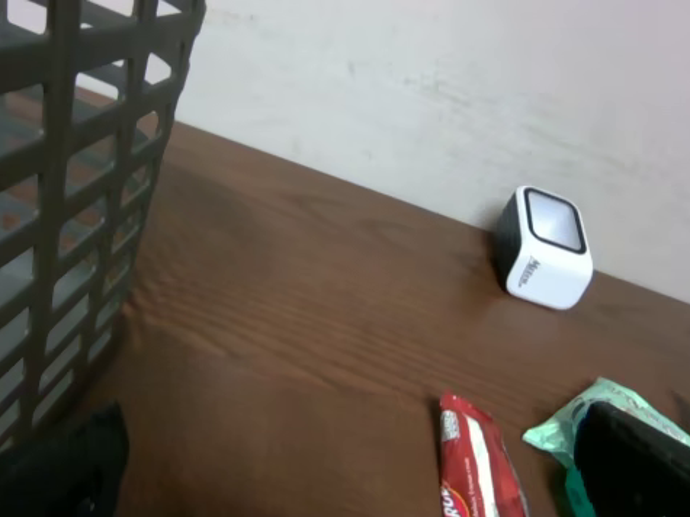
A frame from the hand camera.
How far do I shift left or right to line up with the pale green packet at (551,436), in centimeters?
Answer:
14.7 cm right or so.
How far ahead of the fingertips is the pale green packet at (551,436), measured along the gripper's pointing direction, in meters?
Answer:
0.179 m along the approach axis.
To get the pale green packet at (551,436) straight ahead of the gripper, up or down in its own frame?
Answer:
Move down.
